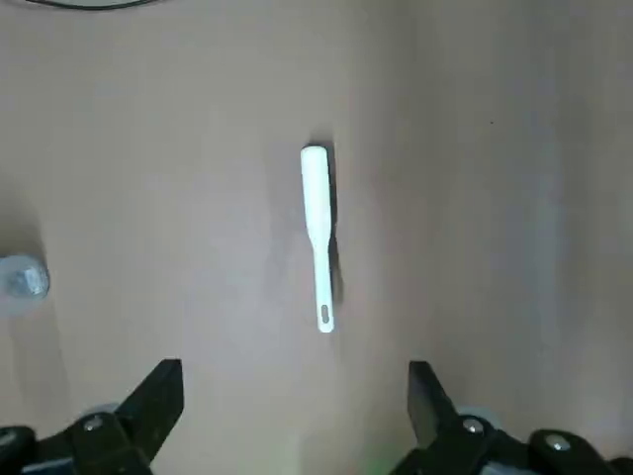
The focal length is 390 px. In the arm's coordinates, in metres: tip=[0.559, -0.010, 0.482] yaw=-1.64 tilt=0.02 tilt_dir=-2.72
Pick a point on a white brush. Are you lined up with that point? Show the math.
White brush: pixel (315, 173)
Spot straight below the gripper: (315, 236)
Error right in the picture ≈ 0.001 m
Error up in the picture ≈ 0.093 m
Picture right, in the arm's axes = (cos(yaw), sin(yaw)) = (cos(-1.64), sin(-1.64)) = (-0.069, -0.998)
Picture up, in the arm's axes = (-sin(yaw), cos(yaw)) = (0.998, -0.069)
Move = error right × picture right + error up × picture up = 0.001 × (-0.069, -0.998) + 0.093 × (0.998, -0.069) = (0.093, -0.007) m
Goal = tip + move = (0.559, -0.010) + (0.093, -0.007) = (0.652, -0.017) m
Distance to move = √(0.093² + (-0.007)²) = 0.093 m
Lined up (within 0.02 m)? 0.093 ≥ 0.02, so no
